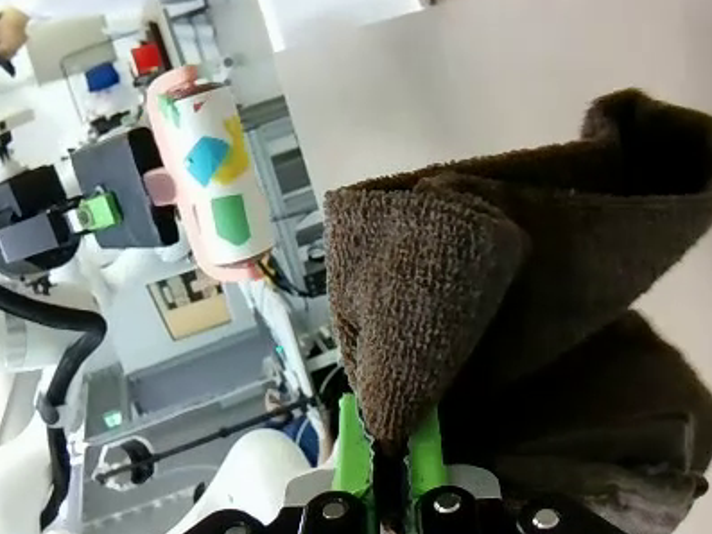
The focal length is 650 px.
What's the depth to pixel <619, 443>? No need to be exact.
approx. 5 in

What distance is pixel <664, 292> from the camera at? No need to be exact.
approx. 12 in

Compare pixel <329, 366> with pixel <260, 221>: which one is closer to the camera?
pixel <260, 221>

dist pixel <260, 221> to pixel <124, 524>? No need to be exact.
approx. 174 in

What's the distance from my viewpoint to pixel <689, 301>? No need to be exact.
approx. 11 in

